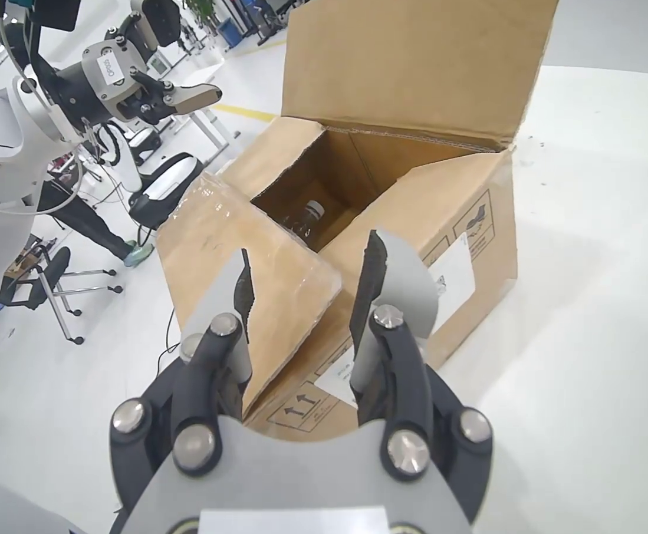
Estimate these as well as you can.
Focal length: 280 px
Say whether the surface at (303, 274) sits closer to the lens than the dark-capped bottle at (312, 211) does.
yep
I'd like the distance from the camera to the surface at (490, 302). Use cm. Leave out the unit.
26
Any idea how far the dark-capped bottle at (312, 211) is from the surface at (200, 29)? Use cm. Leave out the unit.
692
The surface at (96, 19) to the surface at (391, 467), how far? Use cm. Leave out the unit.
786
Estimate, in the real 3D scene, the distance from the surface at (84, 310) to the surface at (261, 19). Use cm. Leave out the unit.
501
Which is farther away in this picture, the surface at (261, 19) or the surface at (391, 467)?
surface at (261, 19)
